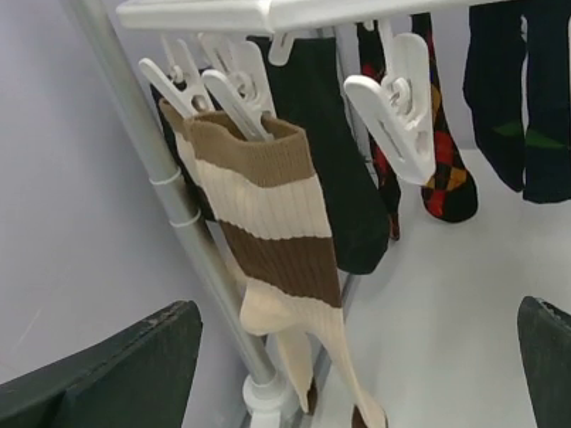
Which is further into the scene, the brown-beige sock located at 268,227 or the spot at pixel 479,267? the spot at pixel 479,267
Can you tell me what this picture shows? Several socks, some striped, some dark and some patterned, hang from white clips on a drying rack, with dark gripper fingers at the lower left and right edges.
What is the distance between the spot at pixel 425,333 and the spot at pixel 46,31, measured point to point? 426 mm
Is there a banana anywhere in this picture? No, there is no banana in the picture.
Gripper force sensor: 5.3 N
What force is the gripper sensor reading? 5.3 N
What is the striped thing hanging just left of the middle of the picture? A brown and cream knit sock.
